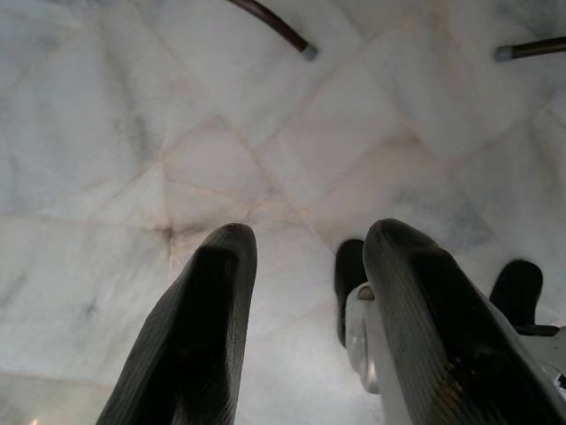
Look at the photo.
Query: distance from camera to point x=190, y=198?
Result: The depth is 0.674 m.
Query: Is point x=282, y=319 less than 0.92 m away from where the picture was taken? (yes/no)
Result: yes
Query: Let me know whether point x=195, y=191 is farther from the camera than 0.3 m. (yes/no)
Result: yes
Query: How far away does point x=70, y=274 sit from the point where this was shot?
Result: About 0.695 m from the camera.
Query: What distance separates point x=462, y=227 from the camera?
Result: 0.640 m, roughly.
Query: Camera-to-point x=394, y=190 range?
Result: 0.646 m, roughly.
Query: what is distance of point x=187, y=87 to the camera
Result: Point x=187, y=87 sits about 0.670 m away.
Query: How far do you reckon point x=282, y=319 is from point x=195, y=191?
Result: Approximately 0.286 m.
